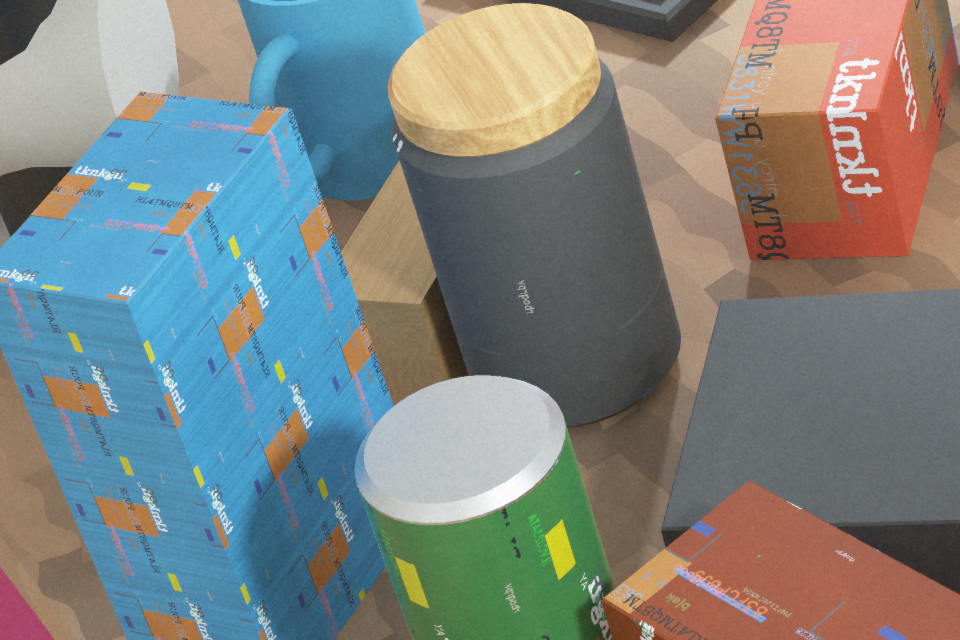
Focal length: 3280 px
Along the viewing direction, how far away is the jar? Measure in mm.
1108 millimetres

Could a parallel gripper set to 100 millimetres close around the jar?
yes

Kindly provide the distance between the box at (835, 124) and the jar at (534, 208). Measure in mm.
131 millimetres

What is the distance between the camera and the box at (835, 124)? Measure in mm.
1173 millimetres

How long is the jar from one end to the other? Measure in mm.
152 millimetres

